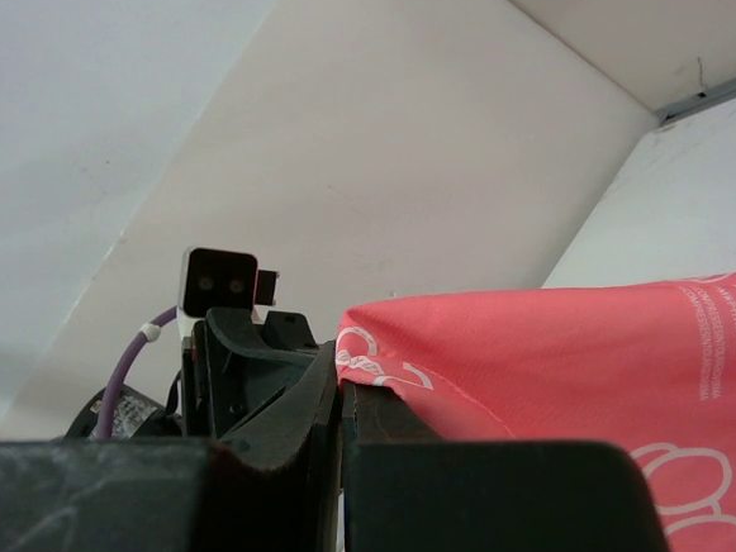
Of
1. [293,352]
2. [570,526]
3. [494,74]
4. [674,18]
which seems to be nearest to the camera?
[570,526]

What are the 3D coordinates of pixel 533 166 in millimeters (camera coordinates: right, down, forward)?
(252, -166, 763)

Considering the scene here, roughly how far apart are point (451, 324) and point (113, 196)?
0.689 meters

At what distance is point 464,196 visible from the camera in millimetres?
753

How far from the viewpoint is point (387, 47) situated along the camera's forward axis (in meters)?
0.732

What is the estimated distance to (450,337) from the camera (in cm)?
14.8

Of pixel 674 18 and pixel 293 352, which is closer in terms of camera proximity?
pixel 293 352

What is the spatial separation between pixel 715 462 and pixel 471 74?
697mm

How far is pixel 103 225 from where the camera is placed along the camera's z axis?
2.317 ft

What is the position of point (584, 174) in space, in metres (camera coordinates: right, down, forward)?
(0.333, -0.156, 0.771)

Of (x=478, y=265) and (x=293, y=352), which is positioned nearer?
(x=293, y=352)

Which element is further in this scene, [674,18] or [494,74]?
[494,74]

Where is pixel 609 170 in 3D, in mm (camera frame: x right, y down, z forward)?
(373, -163, 774)

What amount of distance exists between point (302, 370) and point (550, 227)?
0.667 meters

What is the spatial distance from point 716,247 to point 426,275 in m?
0.374

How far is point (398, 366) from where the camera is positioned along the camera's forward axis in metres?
0.125

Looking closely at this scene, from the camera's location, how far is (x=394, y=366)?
0.405 ft

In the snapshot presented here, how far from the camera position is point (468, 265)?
76.0 centimetres

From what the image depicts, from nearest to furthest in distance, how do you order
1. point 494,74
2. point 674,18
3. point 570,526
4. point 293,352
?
point 570,526 → point 293,352 → point 674,18 → point 494,74

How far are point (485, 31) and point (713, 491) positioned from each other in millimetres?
740

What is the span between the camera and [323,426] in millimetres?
84

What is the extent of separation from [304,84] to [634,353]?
2.180ft

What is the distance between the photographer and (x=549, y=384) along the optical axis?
0.151 metres
